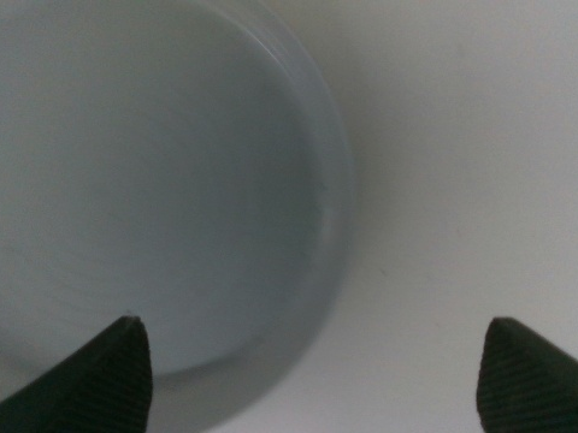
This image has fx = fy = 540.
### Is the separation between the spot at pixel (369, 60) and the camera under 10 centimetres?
no

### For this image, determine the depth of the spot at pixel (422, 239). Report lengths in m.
About 0.206 metres from the camera.

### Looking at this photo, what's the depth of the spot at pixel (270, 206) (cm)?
It's roughly 20.3 centimetres from the lens.

